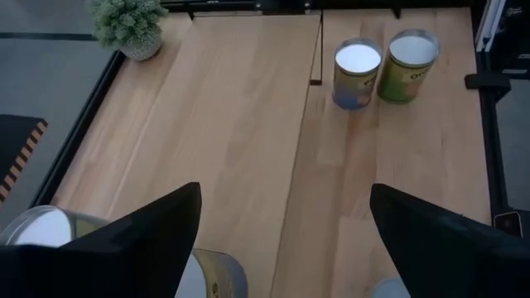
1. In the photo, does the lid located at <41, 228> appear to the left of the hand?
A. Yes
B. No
A
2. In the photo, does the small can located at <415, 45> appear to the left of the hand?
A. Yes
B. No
B
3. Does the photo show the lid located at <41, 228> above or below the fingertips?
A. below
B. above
A
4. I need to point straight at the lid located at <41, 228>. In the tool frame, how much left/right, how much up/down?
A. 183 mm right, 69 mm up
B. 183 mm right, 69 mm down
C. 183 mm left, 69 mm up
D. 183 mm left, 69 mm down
D
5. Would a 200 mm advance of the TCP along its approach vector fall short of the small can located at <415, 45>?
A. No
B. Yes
B
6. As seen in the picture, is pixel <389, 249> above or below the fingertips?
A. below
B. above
A
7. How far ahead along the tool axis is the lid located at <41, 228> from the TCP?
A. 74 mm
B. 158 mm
A
